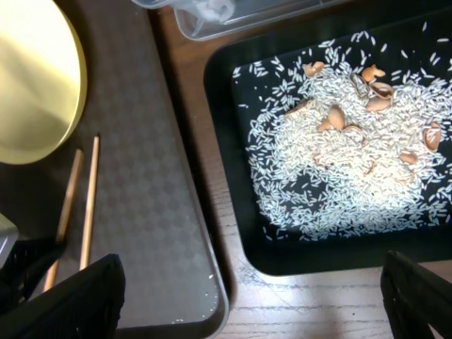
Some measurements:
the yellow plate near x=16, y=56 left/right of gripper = Left.
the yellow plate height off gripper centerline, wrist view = 47 millimeters up.
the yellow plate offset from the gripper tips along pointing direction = 262 millimeters.
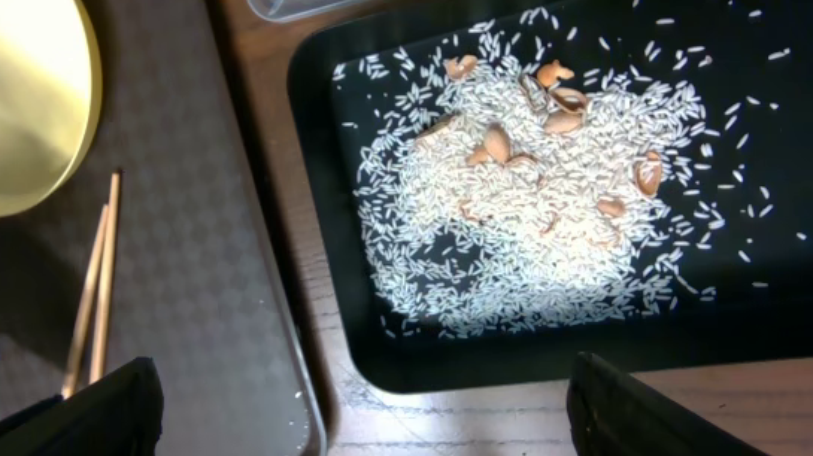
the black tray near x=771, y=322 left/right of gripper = Right.
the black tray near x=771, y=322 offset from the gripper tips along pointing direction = 118 millimeters.
